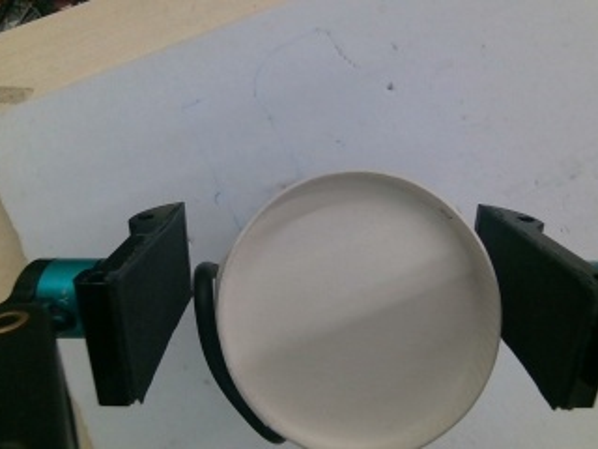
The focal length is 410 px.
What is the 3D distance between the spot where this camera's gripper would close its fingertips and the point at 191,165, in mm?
182

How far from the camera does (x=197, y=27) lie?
0.31 metres

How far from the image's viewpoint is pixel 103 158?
26.4cm

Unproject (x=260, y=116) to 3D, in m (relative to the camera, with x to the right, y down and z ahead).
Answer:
(-0.027, -0.075, 0.280)

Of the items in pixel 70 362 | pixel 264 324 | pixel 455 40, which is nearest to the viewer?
pixel 264 324

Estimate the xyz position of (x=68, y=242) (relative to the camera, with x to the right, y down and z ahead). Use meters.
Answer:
(-0.146, 0.011, 0.253)

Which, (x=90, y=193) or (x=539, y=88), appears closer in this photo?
(x=90, y=193)

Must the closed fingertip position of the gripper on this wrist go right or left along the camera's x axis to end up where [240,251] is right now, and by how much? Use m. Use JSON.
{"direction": "left", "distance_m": 0.022}

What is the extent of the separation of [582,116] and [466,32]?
0.356 ft

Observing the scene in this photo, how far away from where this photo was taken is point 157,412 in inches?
9.53

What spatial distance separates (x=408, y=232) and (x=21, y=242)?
256 mm

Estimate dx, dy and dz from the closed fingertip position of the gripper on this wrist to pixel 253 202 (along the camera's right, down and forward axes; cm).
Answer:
(-3.9, -2.0, 15.7)

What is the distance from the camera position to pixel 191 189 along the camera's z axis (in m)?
0.27

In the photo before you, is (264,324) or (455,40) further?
(455,40)

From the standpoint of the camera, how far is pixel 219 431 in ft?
0.80

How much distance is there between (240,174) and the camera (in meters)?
0.27

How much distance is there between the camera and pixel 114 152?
265 millimetres

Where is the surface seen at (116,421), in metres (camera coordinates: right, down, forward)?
(-0.109, 0.118, 0.239)

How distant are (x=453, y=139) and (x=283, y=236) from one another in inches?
9.47

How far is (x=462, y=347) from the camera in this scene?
0.09m

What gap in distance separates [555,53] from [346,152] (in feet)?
0.62

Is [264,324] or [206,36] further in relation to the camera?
[206,36]

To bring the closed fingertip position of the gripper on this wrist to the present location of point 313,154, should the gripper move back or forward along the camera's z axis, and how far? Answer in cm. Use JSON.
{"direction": "forward", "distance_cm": 16.7}

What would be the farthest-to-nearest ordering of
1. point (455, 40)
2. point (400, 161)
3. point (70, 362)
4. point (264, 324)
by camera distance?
1. point (455, 40)
2. point (400, 161)
3. point (70, 362)
4. point (264, 324)

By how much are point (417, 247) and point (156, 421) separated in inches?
8.58

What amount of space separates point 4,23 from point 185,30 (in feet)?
2.79

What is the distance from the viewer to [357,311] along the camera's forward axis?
0.299 ft
